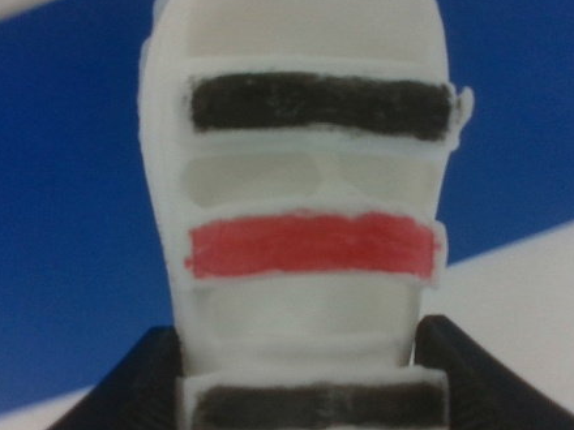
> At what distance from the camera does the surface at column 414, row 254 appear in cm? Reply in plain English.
Depth: 9.5 cm.
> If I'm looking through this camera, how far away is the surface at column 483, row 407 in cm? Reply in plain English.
Somewhere near 8.3 cm.
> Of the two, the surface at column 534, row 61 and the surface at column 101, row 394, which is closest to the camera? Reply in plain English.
The surface at column 101, row 394 is closer to the camera.
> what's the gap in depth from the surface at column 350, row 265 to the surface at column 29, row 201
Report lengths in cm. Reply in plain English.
5.7 cm more distance.
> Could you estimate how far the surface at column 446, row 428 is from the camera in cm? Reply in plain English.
Roughly 9.7 cm from the viewpoint.
